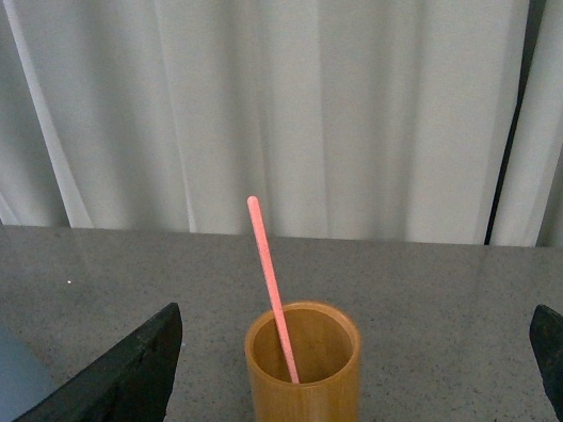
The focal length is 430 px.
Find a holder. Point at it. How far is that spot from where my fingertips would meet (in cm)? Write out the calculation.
Where the fingertips would meet: pixel (346, 315), depth ≈ 10.0 cm
Holder: pixel (303, 396), depth ≈ 25.9 cm
Forward = object depth − fingertip depth = 25.9 − 10.0 = 15.9 cm
Right of the fingertips ≈ -1.4 cm
Down from the fingertips ≈ 8.5 cm
Total distance = √(forward² + right² + down²) = √(15.9² + (-1.4)² + 8.5²) = 18.1 cm
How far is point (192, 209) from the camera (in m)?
0.64
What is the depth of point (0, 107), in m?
0.59
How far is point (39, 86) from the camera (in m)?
0.54
